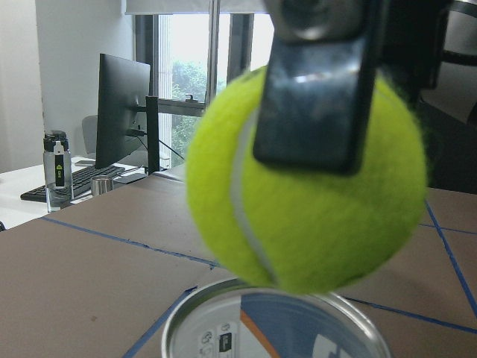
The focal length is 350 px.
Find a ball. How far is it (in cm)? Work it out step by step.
Position in the image: (294, 230)
Edge pixels: (186, 173), (426, 192)
Apparent size = √((426 − 186)² + (192 − 173)²) = 241 px
Physical size ≈ 9.2 cm
Depth = focal length × physical size ÷ apparent size = 350 × 9.2 ÷ 241 = 13.4 cm
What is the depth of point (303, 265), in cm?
13.2
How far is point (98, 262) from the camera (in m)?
0.567
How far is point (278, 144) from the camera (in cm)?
11.7
